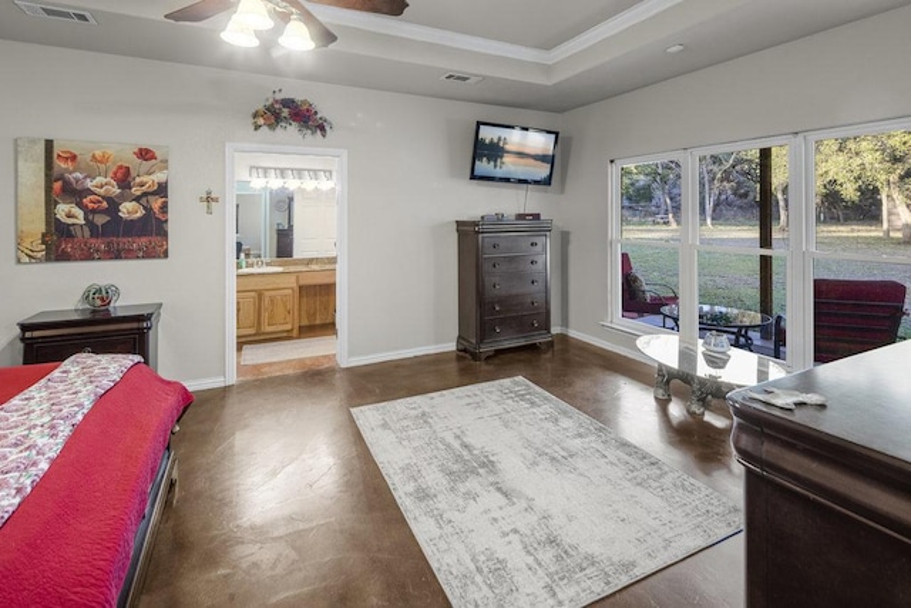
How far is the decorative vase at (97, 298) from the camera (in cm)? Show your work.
Opposite edges: (81, 295), (119, 295)
True size ~ 29.6 cm
Size in the image = 119 - 81 = 38 px
Focal length ~ 480 px
Depth = focal length * true size / size in the image = 480 * 29.6 / 38 = 373.9 cm
